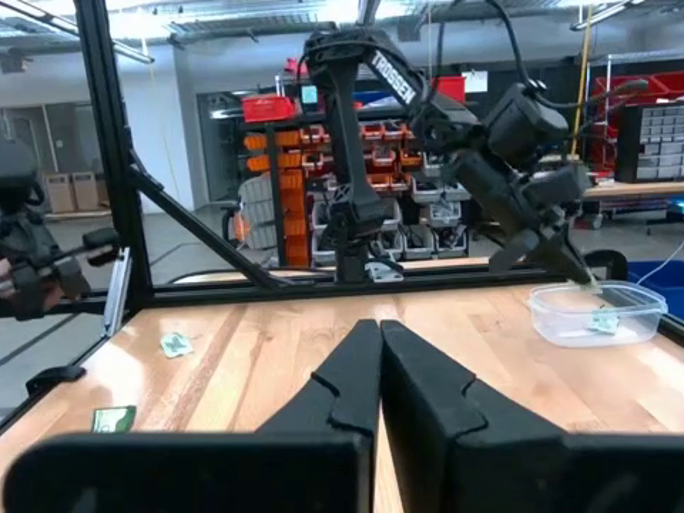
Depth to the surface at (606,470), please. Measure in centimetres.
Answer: 3.4 cm
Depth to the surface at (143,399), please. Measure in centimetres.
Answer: 47.9 cm
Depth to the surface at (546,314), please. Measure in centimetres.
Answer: 55.4 cm
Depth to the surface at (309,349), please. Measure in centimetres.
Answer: 57.5 cm
